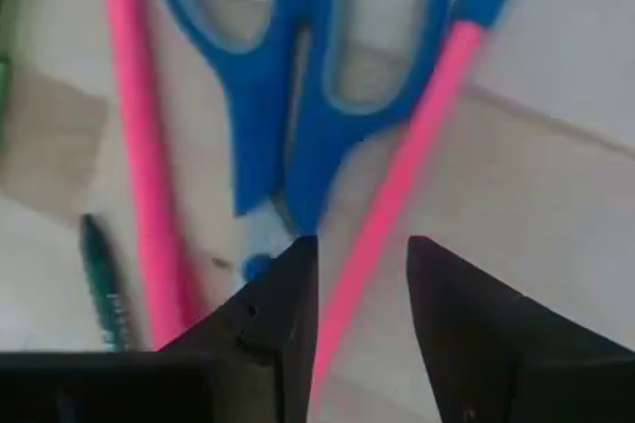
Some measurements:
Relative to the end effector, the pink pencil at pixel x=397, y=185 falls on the right.
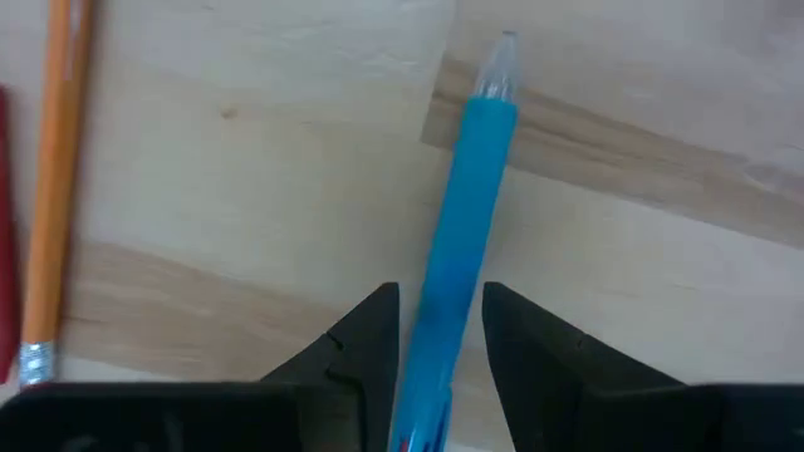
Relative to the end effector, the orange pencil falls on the left.
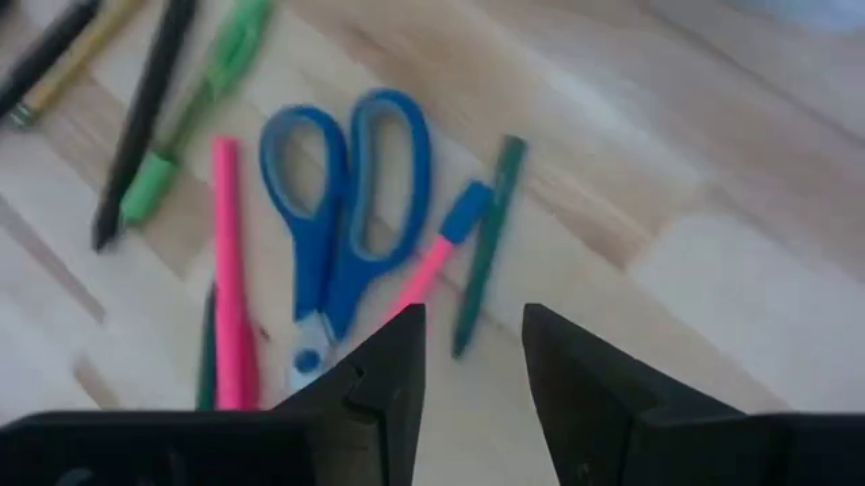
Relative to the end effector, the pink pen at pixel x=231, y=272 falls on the left.
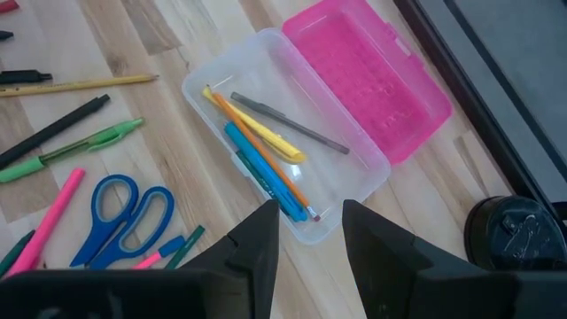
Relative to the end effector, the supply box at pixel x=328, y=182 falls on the right.
